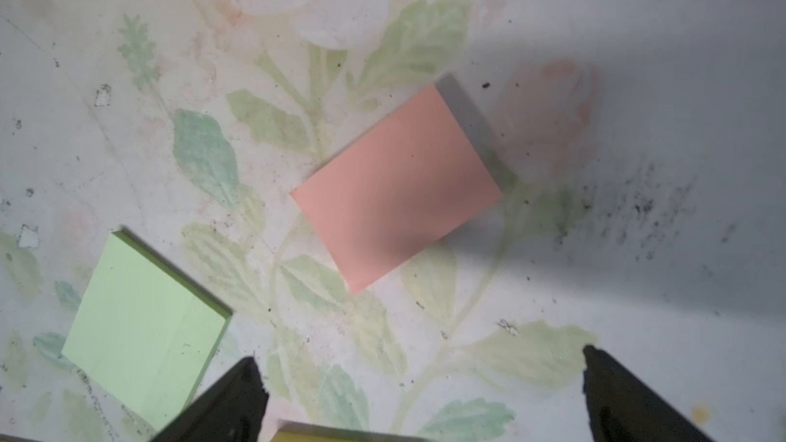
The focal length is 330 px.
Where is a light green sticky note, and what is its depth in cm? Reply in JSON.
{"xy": [149, 323], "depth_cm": 17.0}
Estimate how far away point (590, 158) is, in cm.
13.4
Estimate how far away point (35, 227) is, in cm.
18.7
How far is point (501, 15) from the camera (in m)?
0.136
